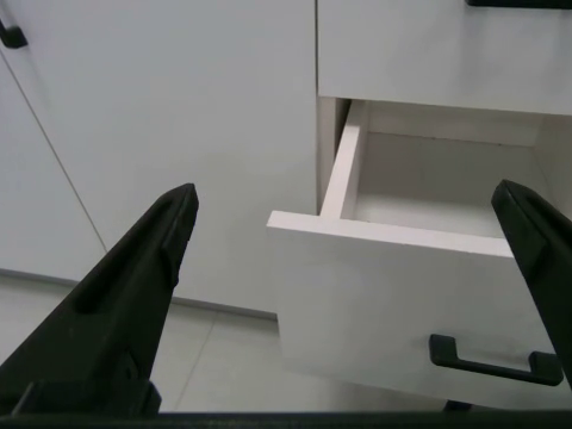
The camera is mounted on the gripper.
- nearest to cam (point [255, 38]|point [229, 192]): point [255, 38]
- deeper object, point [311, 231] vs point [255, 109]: point [255, 109]
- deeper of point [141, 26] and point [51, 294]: point [51, 294]
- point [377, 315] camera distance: 321 mm
